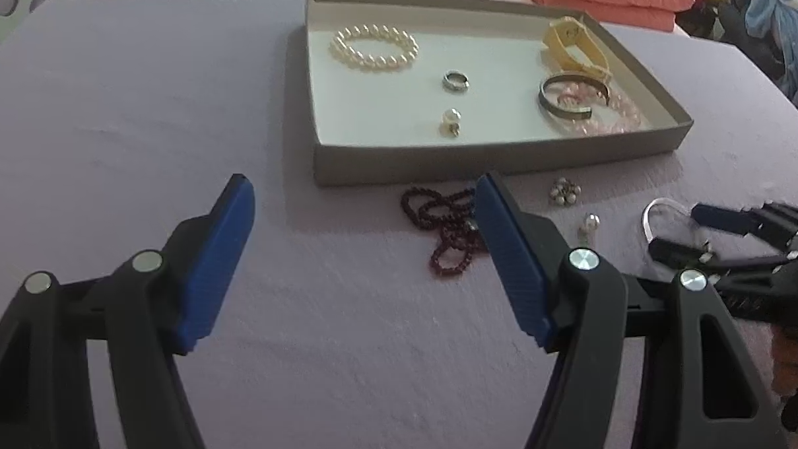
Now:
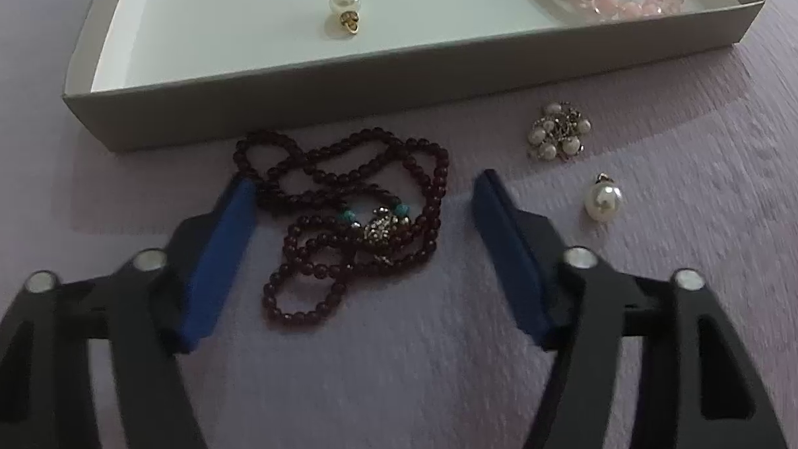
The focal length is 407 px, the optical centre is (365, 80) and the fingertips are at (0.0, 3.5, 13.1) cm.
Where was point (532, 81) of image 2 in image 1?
[550, 167]
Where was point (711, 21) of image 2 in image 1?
[656, 135]
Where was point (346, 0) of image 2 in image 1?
[453, 117]
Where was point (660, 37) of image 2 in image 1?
[622, 145]
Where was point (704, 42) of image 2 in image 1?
[651, 149]
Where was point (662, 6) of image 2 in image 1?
[624, 128]
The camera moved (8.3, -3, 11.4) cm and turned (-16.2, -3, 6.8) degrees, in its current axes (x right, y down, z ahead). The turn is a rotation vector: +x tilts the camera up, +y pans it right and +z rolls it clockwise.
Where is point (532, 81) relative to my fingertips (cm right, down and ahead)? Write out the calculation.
Match in image 1: (550, 167)
Lens distortion: too large to triangulate
Depth by eye ≈ 14.2 cm
Right of the camera ≈ 6.2 cm
Down from the camera ≈ 0.0 cm
Offset = (right, down, depth) - fingertips = (6.2, 0.0, 14.2) - (0.0, 3.5, 13.1) = (6.2, -3.5, 1.1) cm
Between the fingers? no
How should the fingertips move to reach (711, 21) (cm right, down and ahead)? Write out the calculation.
Match in image 1: (656, 135)
Lens distortion: too large to triangulate
Depth by eye ≈ 13.6 cm
Right of the camera ≈ 16.1 cm
Down from the camera ≈ -2.7 cm
Offset = (right, down, depth) - fingertips = (16.1, -2.7, 13.6) - (0.0, 3.5, 13.1) = (16.1, -6.2, 0.5) cm
Between the fingers? no
